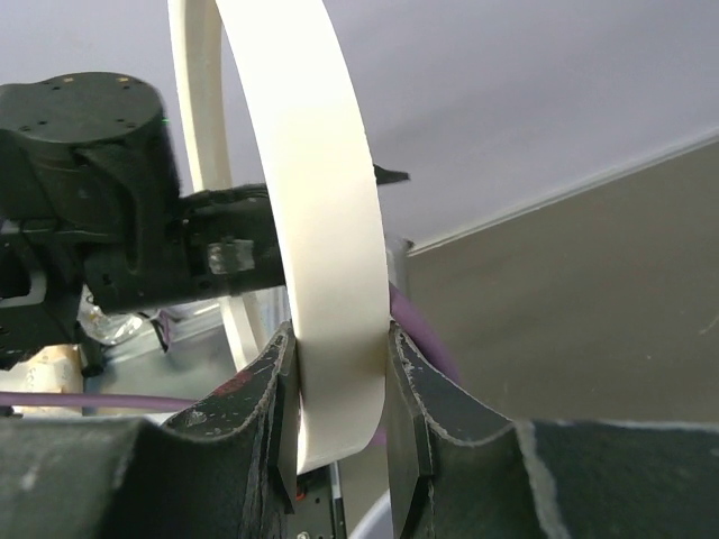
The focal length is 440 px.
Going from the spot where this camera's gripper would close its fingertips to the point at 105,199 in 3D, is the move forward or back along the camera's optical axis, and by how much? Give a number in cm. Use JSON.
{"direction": "forward", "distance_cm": 2.6}

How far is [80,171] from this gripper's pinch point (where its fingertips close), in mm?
118

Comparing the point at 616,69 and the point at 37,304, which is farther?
the point at 616,69

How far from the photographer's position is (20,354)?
22.5cm

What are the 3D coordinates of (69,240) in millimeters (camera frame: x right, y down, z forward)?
(-128, -14, 191)

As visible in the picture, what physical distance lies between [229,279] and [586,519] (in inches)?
8.64

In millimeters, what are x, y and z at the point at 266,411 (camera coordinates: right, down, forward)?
(-17, 26, 81)

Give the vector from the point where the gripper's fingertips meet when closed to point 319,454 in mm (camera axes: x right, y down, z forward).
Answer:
(-10, 42, 3)

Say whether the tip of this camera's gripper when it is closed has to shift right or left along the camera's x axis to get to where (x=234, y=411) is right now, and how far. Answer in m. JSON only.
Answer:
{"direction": "left", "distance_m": 0.018}

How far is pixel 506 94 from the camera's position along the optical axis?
522 mm

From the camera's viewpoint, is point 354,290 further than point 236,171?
No

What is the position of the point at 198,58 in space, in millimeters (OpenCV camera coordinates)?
(-74, -99, 202)

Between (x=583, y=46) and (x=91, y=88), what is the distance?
0.508 metres

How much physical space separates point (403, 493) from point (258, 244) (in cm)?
17.1

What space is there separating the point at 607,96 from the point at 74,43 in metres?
0.615

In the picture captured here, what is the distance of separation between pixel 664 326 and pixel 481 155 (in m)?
0.297

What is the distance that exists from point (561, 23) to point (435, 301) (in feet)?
1.161

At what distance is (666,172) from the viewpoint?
56.7 cm

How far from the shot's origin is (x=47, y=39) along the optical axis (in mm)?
459

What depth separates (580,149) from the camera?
0.601m

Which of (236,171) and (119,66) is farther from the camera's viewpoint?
(236,171)

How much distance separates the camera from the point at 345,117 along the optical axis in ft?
0.367

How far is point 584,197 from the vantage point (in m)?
0.596

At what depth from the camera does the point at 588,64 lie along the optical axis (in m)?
0.505

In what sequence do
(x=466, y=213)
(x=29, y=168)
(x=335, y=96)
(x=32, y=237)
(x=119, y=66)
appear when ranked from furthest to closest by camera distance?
(x=466, y=213)
(x=119, y=66)
(x=32, y=237)
(x=29, y=168)
(x=335, y=96)

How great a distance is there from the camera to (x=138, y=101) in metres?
0.175

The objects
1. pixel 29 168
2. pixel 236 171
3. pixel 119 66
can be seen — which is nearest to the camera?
pixel 29 168
